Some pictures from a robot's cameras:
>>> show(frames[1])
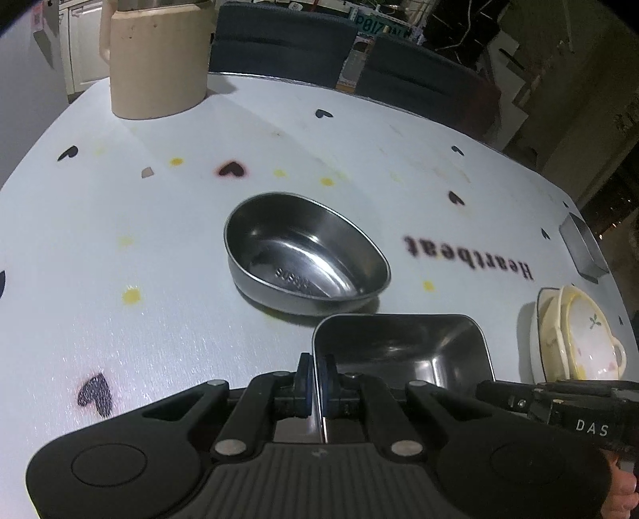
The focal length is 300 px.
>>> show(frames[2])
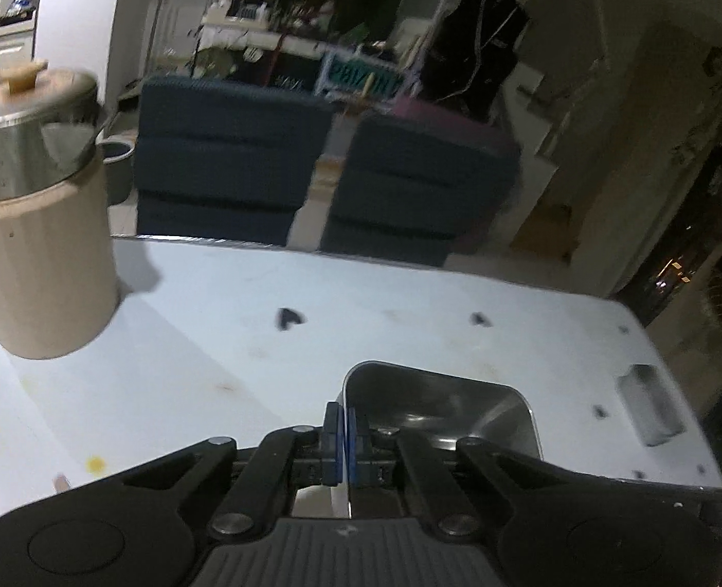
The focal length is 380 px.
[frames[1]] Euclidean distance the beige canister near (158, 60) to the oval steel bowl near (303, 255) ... 11.5 inches
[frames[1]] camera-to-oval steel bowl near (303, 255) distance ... 9.0 inches
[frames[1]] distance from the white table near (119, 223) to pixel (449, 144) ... 20.4 inches
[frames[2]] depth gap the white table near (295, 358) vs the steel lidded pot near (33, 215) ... 6.8 inches
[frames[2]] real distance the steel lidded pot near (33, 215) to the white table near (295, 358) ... 10.1 inches
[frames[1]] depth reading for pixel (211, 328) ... 7.6 inches
